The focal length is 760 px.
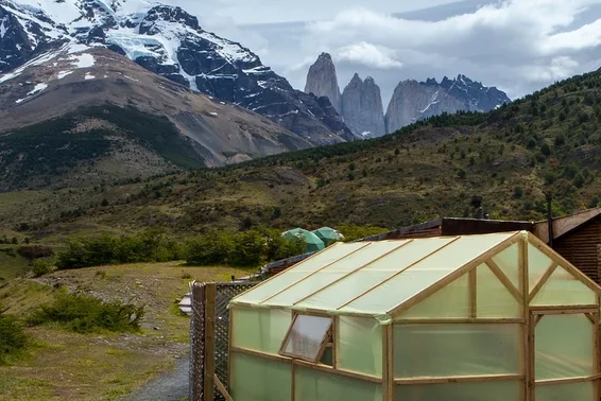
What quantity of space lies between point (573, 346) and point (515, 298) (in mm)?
1224

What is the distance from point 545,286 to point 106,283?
1213 inches

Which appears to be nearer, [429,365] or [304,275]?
[429,365]

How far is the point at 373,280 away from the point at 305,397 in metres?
2.10

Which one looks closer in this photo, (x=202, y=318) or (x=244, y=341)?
(x=202, y=318)

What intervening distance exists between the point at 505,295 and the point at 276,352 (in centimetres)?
409

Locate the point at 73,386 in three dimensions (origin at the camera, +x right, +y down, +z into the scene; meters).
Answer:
(-5.23, 4.30, 17.49)

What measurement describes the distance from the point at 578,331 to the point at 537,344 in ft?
2.81

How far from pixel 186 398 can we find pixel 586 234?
9.59m

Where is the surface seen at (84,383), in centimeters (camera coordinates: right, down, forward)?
(-514, 436, 1804)

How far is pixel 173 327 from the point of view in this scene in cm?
3066

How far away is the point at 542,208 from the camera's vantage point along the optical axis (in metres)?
59.1

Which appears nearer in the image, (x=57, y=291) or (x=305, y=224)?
(x=57, y=291)

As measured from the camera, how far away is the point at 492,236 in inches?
449

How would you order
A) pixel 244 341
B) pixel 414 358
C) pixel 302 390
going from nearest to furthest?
pixel 414 358, pixel 302 390, pixel 244 341

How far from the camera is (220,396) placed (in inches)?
590

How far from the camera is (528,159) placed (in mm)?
73159

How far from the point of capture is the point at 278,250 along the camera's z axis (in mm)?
47278

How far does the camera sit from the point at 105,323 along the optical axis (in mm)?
26888

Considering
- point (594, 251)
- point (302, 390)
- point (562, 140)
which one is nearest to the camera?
point (302, 390)

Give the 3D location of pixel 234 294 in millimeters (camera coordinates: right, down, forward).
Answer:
(-1367, 1938, 15614)

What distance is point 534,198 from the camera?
6319 centimetres

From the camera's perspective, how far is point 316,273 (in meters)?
14.1
